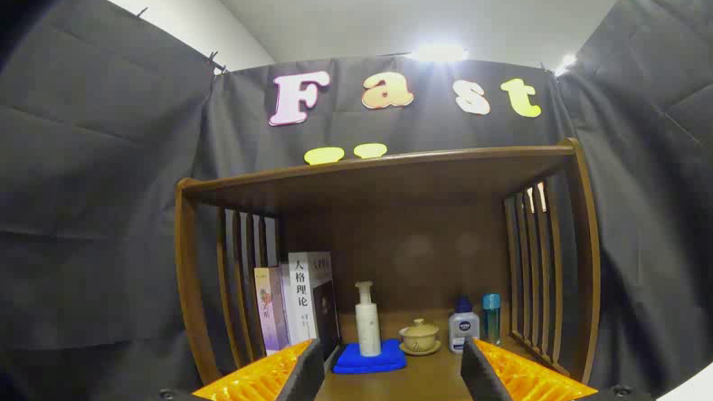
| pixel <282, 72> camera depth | 63.9 inches. |
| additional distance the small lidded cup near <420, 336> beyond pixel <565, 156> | 8.0 inches. |
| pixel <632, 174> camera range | 30.0 inches. |
